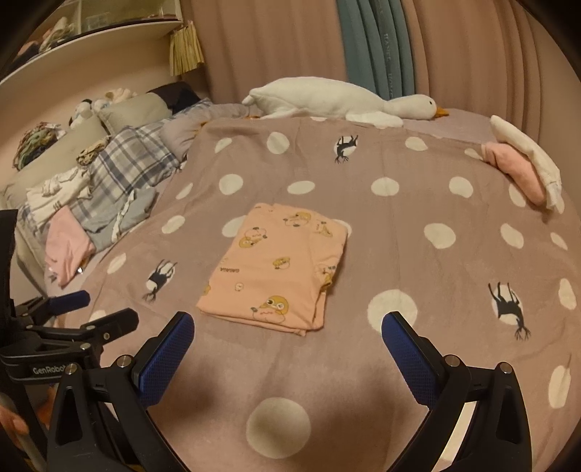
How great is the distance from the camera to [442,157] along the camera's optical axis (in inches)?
17.59

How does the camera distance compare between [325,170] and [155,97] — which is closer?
[325,170]

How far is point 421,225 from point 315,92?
1.854 feet

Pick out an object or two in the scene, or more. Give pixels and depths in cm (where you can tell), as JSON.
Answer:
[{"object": "blanket", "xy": [417, 203], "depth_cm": 40.8}, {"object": "curtains", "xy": [374, 47]}, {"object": "shelf", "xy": [84, 47]}, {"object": "white goose plush", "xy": [341, 99], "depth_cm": 61.8}]

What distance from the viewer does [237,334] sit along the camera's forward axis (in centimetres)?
26.4

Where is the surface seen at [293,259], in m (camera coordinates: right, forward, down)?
(0.006, 0.310, 0.014)

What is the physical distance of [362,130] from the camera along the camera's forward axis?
1.839ft

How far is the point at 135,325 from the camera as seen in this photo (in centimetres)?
13.5

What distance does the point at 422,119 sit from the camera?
725 millimetres

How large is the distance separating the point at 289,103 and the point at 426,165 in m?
0.475

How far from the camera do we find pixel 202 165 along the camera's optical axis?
64.0 cm

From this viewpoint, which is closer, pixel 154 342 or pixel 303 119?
pixel 154 342

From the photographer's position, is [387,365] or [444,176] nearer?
[387,365]

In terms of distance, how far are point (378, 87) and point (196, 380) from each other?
1.419 m

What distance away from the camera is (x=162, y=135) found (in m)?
0.819

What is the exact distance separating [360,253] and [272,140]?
17.12 inches

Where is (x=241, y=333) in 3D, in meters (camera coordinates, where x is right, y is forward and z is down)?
(-0.061, 0.264, 0.107)

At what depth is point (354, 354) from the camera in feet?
0.724
